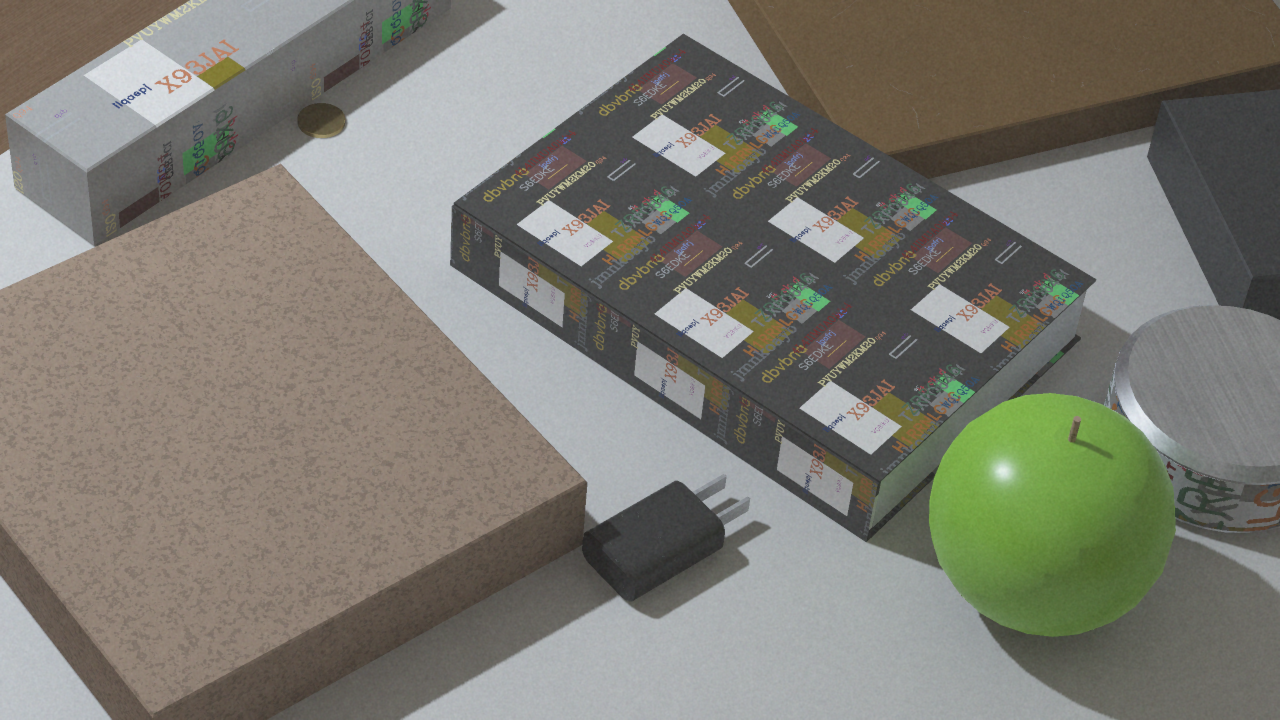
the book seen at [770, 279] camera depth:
102.7 cm
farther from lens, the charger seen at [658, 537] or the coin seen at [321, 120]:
the coin
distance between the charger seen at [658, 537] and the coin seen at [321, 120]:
25.1 cm
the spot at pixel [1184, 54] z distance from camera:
114.7 cm
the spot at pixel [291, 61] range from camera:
109.6 cm
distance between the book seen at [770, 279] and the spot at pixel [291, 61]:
21.2 cm
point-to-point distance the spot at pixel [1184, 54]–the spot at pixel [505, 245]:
30.2 cm
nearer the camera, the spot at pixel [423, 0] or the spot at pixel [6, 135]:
the spot at pixel [423, 0]
